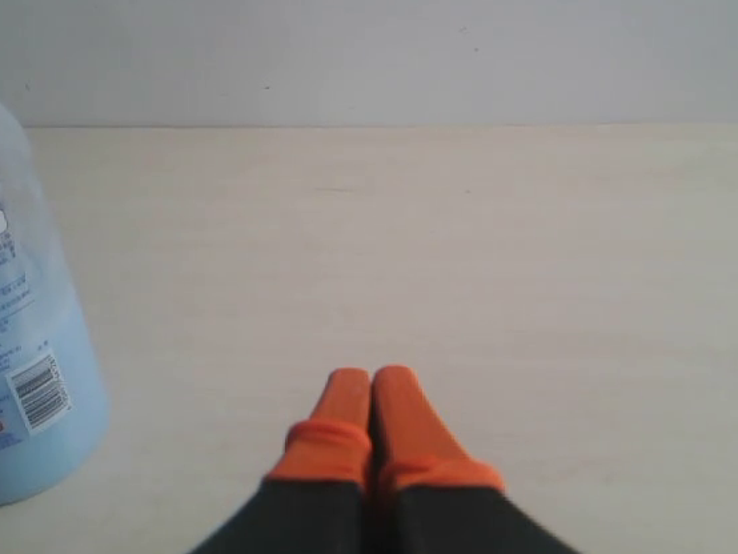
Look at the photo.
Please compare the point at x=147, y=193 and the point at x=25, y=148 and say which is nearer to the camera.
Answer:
point at x=25, y=148
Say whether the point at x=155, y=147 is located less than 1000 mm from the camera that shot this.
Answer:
Yes
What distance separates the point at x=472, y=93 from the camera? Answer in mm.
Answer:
664
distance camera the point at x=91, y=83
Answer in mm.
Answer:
665
